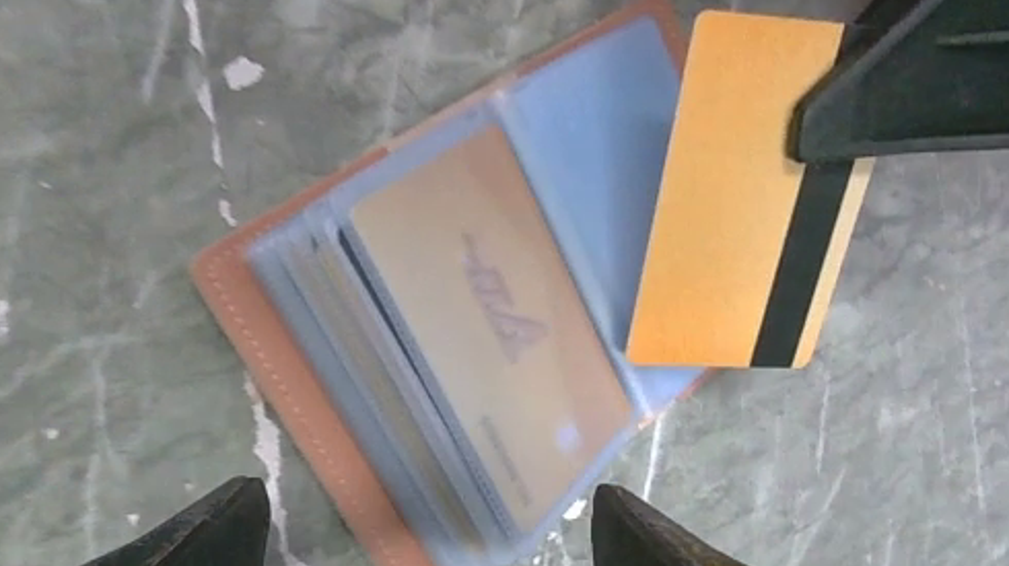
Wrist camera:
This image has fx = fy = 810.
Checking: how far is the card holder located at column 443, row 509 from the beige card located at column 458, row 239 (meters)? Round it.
I'd say 0.06 m.
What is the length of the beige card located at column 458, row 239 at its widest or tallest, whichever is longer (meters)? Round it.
Best guess, 0.08 m.
